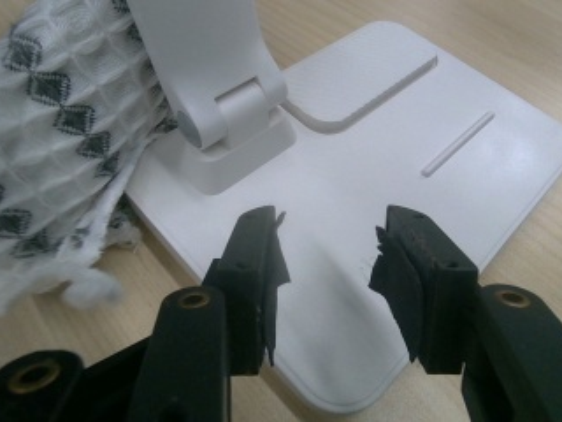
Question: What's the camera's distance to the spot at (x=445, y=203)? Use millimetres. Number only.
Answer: 144

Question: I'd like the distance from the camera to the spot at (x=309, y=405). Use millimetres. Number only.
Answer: 108

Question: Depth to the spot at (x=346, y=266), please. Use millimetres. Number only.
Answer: 129

